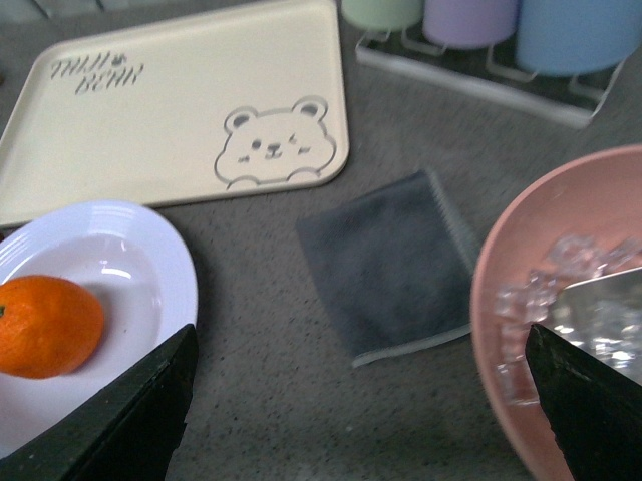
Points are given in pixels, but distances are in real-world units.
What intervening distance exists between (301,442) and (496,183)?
0.239 m

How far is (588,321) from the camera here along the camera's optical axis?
0.695 ft

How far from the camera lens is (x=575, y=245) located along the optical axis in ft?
0.779

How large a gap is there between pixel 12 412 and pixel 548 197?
1.233 ft

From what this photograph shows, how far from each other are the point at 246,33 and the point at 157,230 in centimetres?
27.6

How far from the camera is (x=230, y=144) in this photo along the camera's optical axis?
1.248ft

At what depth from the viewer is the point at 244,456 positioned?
0.850 feet

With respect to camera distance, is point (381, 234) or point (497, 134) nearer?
point (381, 234)

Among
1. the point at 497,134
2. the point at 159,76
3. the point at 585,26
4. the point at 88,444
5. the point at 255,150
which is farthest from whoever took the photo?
the point at 159,76

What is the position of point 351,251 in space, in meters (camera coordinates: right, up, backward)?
(0.022, -0.004, -0.301)

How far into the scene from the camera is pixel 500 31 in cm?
29.7

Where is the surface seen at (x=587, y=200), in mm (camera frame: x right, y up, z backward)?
(150, 25, -223)

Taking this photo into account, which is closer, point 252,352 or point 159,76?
point 252,352

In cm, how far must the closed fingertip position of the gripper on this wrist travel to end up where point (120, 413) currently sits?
5.4

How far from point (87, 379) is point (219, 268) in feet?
0.412

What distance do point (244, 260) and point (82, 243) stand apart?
0.141m

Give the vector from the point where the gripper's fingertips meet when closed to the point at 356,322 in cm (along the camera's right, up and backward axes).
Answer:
(1.6, -3.1, -17.8)

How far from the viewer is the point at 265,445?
25.9cm

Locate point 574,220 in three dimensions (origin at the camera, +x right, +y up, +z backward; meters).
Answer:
(0.149, 0.014, -0.233)

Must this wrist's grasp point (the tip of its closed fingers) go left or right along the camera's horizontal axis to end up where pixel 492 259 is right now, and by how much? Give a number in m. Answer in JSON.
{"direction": "right", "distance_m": 0.075}

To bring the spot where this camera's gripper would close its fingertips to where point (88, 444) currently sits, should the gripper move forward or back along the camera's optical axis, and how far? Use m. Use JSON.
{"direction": "back", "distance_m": 0.038}

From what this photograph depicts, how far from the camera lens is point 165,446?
0.084 m

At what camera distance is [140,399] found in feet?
0.241

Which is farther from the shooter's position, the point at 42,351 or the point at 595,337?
the point at 42,351

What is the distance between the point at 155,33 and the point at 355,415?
49.1 centimetres

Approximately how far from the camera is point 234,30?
464 mm

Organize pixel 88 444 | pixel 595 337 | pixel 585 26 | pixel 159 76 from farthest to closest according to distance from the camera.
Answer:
pixel 159 76, pixel 585 26, pixel 595 337, pixel 88 444
